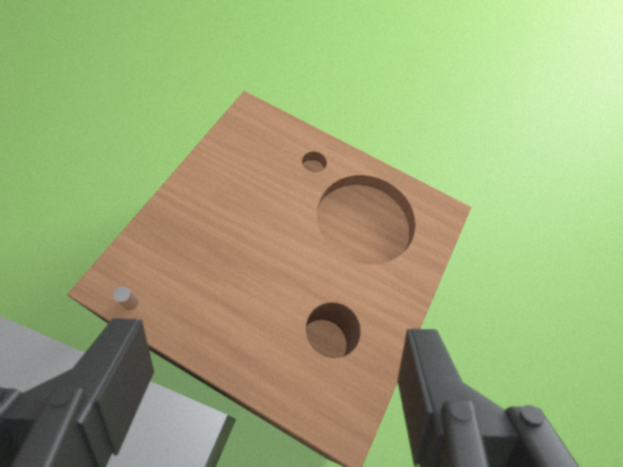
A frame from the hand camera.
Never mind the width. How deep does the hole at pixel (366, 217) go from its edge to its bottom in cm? 0.9 centimetres
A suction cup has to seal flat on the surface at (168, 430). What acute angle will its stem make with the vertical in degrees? 0°
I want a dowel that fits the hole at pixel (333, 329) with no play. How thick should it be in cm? 2.3 centimetres
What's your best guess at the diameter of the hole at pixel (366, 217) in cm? 4.7 centimetres
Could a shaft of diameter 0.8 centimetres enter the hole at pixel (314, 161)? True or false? True
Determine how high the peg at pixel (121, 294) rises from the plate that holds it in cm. 1.3 centimetres
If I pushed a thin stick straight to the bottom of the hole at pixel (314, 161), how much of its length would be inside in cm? 0.8 centimetres
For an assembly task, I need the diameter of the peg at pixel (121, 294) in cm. 0.6 centimetres
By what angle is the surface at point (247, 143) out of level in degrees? 0°
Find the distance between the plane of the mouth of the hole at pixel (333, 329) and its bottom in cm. 3.2 centimetres
